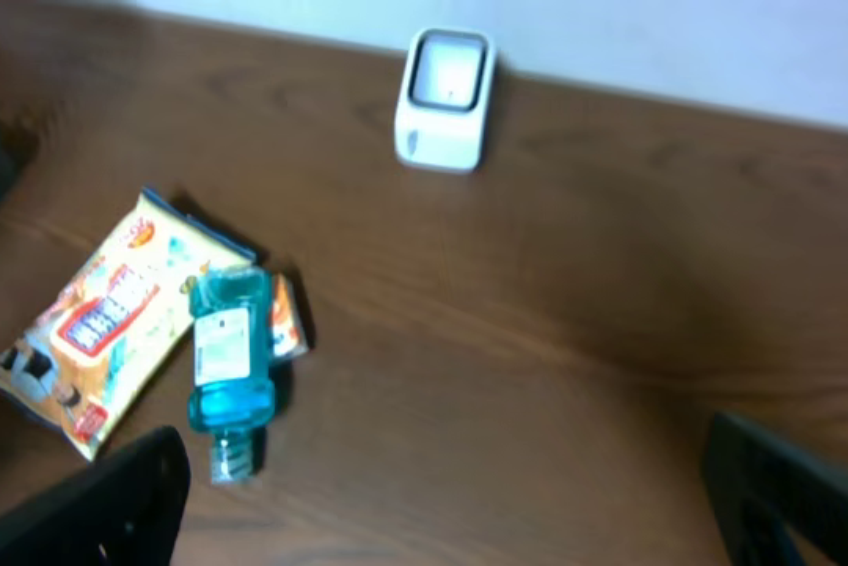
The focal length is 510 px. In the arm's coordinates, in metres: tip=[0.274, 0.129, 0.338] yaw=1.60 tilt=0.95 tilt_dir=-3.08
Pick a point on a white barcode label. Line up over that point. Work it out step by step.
White barcode label: at (220, 329)
Where the gripper would land: (453, 545)
Error right in the image ≈ -0.190 m
Error up in the image ≈ 0.156 m
Image right, in the arm's axes = (cos(yaw), sin(yaw)) = (cos(1.60), sin(1.60)) = (-0.029, 1.000)
Image up, in the arm's axes = (-sin(yaw), cos(yaw)) = (-1.000, -0.029)
Move = error right · image right + error up · image up = -0.190 · (-0.029, 1.000) + 0.156 · (-1.000, -0.029) = (-0.150, -0.195) m
New position = tip + move = (0.274, 0.129) + (-0.150, -0.195) = (0.124, -0.066) m
Length of the move = √((-0.150)² + (-0.195)²) = 0.246 m
Lined up already (within 0.02 m)? 0.246 ≥ 0.02, so no
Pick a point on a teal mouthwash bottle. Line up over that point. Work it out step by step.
Teal mouthwash bottle: at (230, 293)
Where the gripper would land: (453, 545)
Error right in the image ≈ -0.186 m
Error up in the image ≈ 0.186 m
Image right, in the arm's axes = (cos(yaw), sin(yaw)) = (cos(1.60), sin(1.60)) = (-0.029, 1.000)
Image up, in the arm's axes = (-sin(yaw), cos(yaw)) = (-1.000, -0.029)
Move = error right · image right + error up · image up = -0.186 · (-0.029, 1.000) + 0.186 · (-1.000, -0.029) = (-0.181, -0.191) m
New position = tip + move = (0.274, 0.129) + (-0.181, -0.191) = (0.093, -0.062) m
Length of the move = √((-0.181)² + (-0.191)²) = 0.263 m
Lined up already (within 0.02 m)? 0.263 ≥ 0.02, so no
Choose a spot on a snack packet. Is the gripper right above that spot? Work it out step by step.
Snack packet: at (84, 359)
Where the gripper would land: (453, 545)
Error right in the image ≈ -0.307 m
Error up in the image ≈ 0.134 m
Image right, in the arm's axes = (cos(yaw), sin(yaw)) = (cos(1.60), sin(1.60)) = (-0.029, 1.000)
Image up, in the arm's axes = (-sin(yaw), cos(yaw)) = (-1.000, -0.029)
Move = error right · image right + error up · image up = -0.307 · (-0.029, 1.000) + 0.134 · (-1.000, -0.029) = (-0.125, -0.311) m
New position = tip + move = (0.274, 0.129) + (-0.125, -0.311) = (0.149, -0.182) m
Length of the move = √((-0.125)² + (-0.311)²) = 0.335 m
Lined up (within 0.02 m)? 0.335 ≥ 0.02, so no
